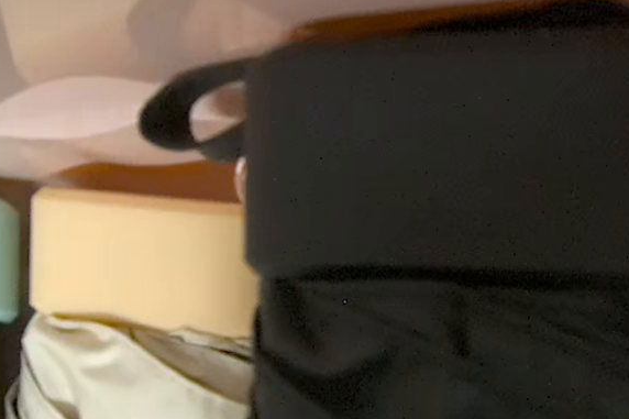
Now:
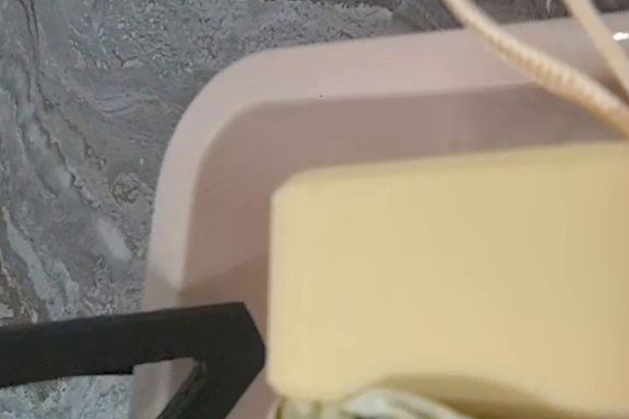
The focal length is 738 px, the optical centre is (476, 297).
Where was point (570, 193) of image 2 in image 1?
moved
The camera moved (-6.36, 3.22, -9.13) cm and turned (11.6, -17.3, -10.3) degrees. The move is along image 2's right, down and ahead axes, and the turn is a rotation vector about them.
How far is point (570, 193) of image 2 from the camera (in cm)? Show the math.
Match in image 1: it moved, so can't triangulate
Depth ≈ 6.3 cm
